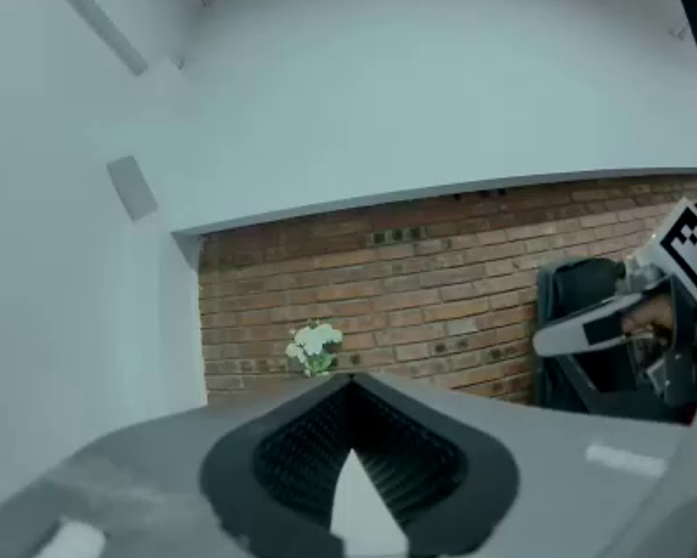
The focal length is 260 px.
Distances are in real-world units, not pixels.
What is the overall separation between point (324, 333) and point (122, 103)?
1143 mm

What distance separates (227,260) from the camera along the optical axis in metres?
0.960

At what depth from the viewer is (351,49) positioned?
84.5 cm

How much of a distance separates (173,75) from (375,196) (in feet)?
3.309

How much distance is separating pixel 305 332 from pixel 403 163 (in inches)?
24.56

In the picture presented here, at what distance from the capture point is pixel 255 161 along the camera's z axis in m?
0.825

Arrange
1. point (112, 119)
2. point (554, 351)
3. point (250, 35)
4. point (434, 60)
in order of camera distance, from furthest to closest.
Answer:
point (250, 35) > point (434, 60) > point (112, 119) > point (554, 351)

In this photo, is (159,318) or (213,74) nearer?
(159,318)

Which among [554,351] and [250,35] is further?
[250,35]

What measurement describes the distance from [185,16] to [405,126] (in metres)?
1.441

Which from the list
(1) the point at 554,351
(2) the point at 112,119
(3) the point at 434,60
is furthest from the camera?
(3) the point at 434,60

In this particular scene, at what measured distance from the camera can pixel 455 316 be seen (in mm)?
858

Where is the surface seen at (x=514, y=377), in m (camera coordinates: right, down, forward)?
(0.565, 0.351, 0.813)

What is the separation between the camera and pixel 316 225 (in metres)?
0.940

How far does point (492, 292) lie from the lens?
0.853 m

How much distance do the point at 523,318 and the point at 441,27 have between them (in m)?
1.269

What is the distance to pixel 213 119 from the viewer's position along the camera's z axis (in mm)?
866

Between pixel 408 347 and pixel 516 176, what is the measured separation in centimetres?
67.2

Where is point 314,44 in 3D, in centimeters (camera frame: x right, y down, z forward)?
(-14.4, -101.0, 86.6)

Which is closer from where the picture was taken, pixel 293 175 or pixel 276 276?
pixel 293 175

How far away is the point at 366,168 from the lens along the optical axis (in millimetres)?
786

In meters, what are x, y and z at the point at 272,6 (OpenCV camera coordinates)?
(-0.408, -1.453, 0.935)

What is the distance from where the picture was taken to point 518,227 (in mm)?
867
